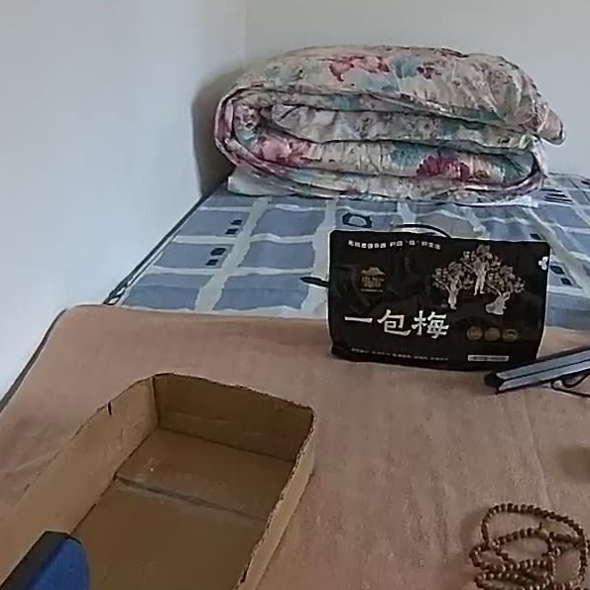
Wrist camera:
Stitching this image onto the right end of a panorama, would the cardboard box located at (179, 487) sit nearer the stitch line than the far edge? Yes.
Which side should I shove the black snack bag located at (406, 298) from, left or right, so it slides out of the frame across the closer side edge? Left.
